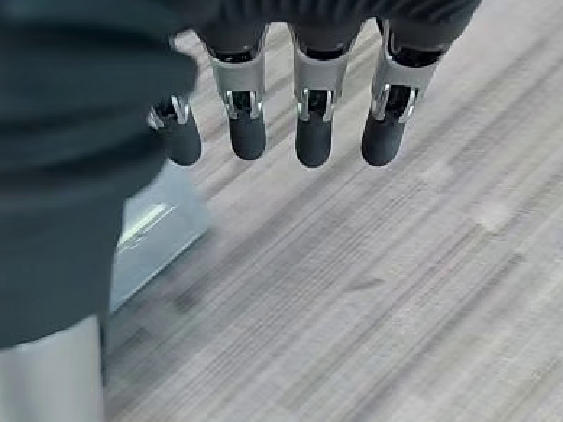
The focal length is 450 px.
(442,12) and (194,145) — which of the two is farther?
(194,145)

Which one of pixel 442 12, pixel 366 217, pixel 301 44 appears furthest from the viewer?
pixel 366 217

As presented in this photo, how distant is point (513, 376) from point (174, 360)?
43.2 centimetres

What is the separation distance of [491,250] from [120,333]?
525 mm

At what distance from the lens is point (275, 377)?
567 mm

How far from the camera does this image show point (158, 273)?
65.4cm

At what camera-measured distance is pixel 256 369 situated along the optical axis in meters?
0.57

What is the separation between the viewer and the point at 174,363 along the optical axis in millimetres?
587

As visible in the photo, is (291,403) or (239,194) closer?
(291,403)

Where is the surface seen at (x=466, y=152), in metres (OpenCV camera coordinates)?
(0.281, -0.087, 0.711)

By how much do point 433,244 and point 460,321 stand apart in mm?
113

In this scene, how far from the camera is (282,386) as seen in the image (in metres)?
0.56

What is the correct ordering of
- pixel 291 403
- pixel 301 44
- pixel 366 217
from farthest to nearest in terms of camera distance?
pixel 366 217
pixel 291 403
pixel 301 44

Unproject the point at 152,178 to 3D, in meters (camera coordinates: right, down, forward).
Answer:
(-0.017, -0.004, 0.062)

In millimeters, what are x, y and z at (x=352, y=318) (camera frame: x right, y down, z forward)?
(95, 145, 598)

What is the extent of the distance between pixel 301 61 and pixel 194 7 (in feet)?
0.31

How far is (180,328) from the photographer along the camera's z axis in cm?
60.9

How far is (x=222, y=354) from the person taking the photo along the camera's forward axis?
0.59 m

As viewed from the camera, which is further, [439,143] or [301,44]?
[439,143]

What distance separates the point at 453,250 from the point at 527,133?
0.23 metres

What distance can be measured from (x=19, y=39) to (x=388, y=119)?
13.0cm

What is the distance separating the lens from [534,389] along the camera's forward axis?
53.9 cm

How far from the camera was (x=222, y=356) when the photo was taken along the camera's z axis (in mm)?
587
